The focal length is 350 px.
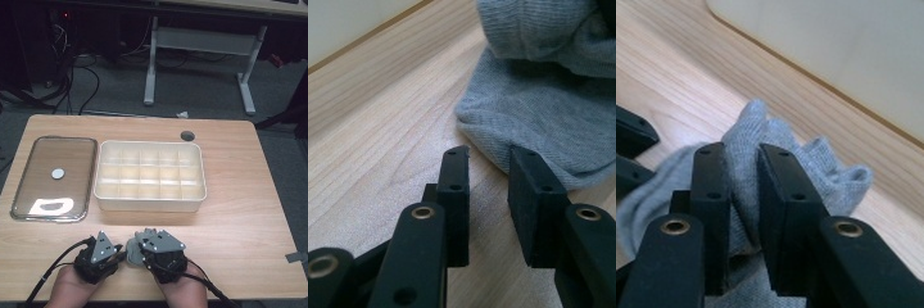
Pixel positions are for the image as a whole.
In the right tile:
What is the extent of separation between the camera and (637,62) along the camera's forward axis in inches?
7.85

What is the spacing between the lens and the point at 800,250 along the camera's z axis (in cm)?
7.6

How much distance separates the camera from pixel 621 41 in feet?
0.676

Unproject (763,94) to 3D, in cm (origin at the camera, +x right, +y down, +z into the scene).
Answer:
(-0.4, -3.4, 20.6)

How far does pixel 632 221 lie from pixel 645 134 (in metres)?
0.043

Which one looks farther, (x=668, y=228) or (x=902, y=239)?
(x=902, y=239)

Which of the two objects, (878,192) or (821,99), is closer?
(878,192)

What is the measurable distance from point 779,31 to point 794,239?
15.9 centimetres

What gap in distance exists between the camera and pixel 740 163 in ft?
0.336

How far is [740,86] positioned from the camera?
20.5 centimetres

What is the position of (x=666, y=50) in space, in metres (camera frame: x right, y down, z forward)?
(-0.063, -0.064, 0.209)

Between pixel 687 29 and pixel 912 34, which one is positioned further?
pixel 687 29

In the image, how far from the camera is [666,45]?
211mm

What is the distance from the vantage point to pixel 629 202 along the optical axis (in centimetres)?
12.8

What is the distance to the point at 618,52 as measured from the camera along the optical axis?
201mm

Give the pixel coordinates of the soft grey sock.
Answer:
[823,181]

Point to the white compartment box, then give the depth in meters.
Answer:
(887, 57), 0.180 meters

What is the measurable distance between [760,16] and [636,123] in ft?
0.342
